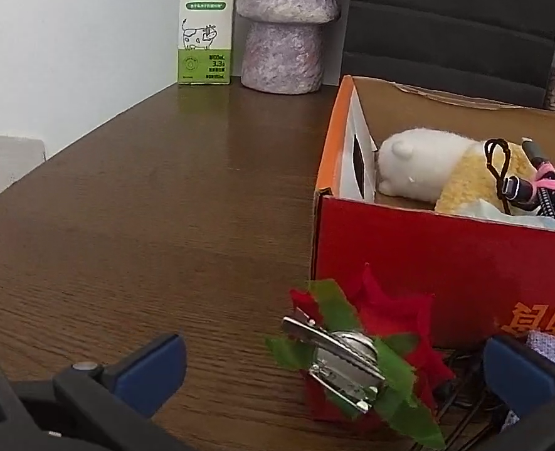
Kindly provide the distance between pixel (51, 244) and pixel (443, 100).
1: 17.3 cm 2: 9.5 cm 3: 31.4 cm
3: 31.4 cm

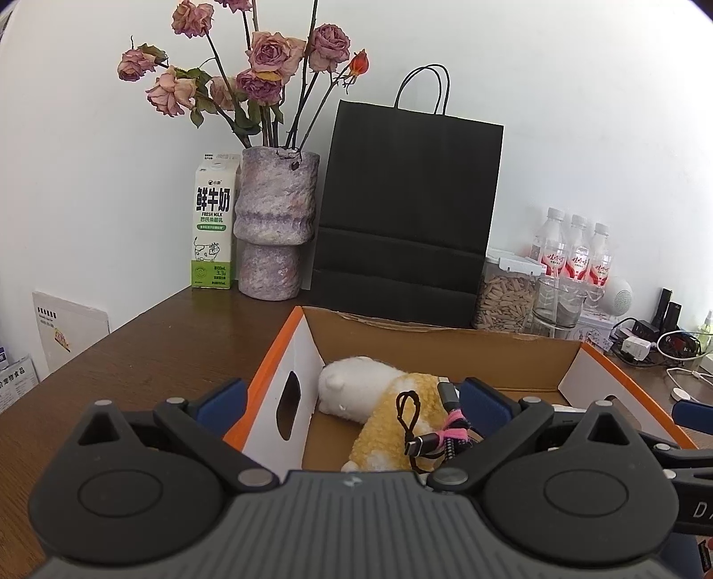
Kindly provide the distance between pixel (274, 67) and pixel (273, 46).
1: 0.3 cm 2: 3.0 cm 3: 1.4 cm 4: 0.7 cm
2: 3.0 cm

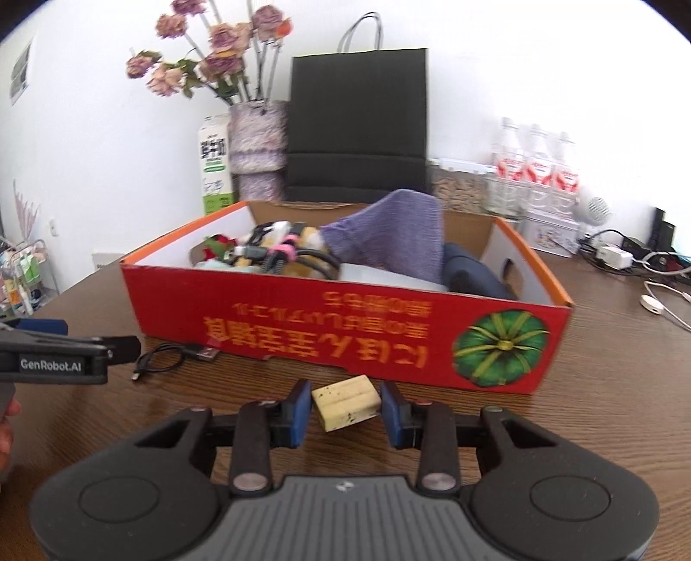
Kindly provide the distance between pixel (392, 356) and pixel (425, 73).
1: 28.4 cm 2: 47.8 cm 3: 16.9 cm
2: 47.8 cm

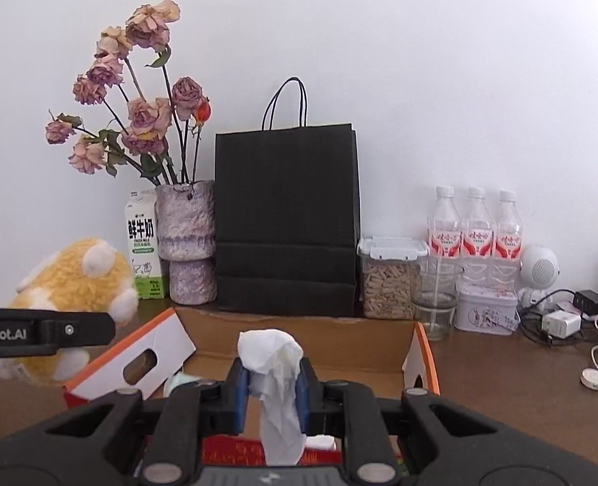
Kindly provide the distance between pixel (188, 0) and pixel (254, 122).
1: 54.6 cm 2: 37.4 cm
2: 37.4 cm

